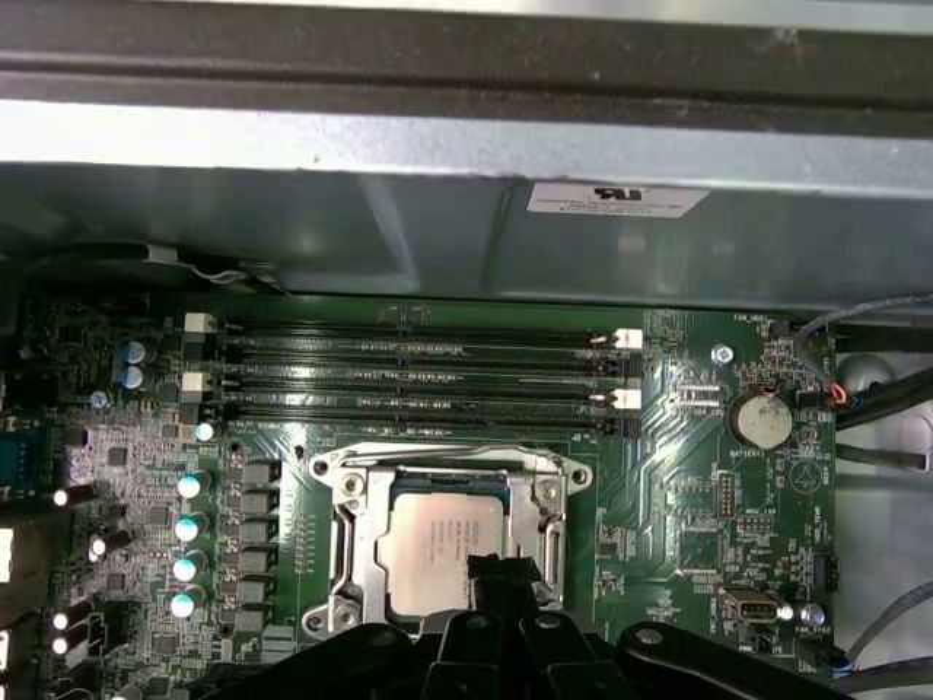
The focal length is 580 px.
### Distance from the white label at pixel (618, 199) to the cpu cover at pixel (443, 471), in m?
Just about 0.126 m.

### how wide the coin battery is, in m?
About 0.023 m.

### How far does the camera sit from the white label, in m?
The white label sits about 0.104 m away.

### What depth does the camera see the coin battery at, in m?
About 0.207 m from the camera.

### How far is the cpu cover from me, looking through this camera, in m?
0.203 m or so.

